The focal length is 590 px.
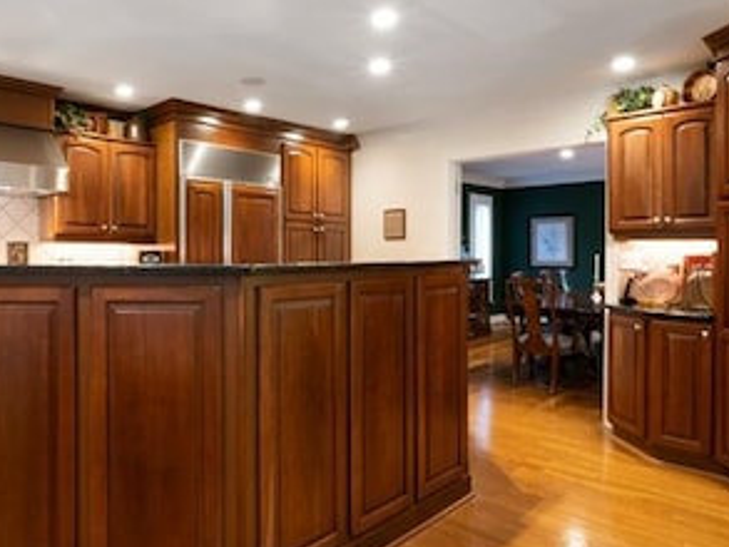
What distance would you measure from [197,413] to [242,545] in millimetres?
481

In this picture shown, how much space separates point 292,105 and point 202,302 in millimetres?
3381

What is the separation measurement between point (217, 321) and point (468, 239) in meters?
7.76

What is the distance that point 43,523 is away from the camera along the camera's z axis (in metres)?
1.98

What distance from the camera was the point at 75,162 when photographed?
4.25 meters

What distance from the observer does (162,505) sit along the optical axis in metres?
2.02

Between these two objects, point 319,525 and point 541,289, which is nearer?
point 319,525

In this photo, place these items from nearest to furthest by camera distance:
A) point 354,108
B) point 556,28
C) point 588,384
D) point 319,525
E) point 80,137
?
point 319,525
point 556,28
point 80,137
point 354,108
point 588,384

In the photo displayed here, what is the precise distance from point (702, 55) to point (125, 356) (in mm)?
4090

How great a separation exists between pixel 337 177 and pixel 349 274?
12.8 feet

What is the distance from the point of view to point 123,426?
1995 millimetres

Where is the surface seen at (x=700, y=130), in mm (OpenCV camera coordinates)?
(2025, -910, 4088)

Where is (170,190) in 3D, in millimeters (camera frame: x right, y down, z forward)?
(-1651, -697, 4686)

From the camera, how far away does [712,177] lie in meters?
3.97

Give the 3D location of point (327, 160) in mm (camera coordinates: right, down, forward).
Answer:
(-455, -1186, 6118)

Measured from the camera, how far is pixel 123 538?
2014mm

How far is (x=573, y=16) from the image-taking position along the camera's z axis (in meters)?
3.36

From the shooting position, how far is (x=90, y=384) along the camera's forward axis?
1963 mm

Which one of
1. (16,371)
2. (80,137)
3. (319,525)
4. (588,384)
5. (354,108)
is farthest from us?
(588,384)

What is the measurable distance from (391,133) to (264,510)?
4682 mm

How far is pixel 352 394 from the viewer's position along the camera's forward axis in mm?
2509

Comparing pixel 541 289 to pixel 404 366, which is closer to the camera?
pixel 404 366

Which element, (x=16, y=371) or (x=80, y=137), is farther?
(x=80, y=137)
